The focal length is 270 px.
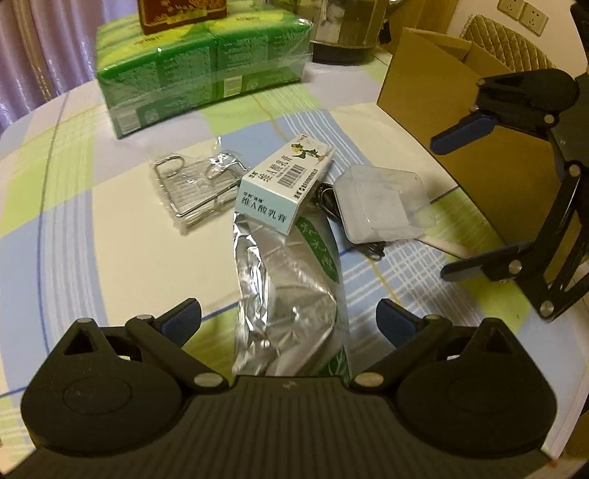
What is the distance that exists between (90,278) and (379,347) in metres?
0.240

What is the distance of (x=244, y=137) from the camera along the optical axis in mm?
279

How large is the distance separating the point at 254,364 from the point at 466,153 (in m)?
0.300

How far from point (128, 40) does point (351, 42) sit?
350 millimetres

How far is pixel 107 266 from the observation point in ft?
0.628

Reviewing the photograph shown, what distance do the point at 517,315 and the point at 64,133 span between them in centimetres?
59.6

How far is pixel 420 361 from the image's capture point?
0.065 meters

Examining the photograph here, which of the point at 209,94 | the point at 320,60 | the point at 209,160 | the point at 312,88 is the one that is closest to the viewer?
the point at 209,160

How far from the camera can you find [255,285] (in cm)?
17.1

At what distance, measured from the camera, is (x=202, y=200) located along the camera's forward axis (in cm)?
23.3

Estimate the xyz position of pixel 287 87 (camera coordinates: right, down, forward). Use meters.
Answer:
(-0.003, -0.202, 0.340)

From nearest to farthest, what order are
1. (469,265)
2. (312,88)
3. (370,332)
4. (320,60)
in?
(469,265), (370,332), (312,88), (320,60)

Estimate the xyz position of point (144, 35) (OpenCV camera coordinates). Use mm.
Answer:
(-169, -233, 224)

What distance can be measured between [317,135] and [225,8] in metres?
0.207

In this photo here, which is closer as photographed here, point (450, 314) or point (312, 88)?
point (450, 314)

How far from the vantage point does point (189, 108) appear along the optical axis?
28.8cm

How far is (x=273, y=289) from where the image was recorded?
0.164 meters

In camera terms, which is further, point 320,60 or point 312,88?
point 320,60

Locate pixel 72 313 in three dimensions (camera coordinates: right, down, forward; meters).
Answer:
(-0.178, 0.065, 0.166)

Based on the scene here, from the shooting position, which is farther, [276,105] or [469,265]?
[276,105]

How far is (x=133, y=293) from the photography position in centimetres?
18.5

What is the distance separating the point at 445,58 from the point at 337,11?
22.1 centimetres

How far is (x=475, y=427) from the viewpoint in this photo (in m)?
0.036
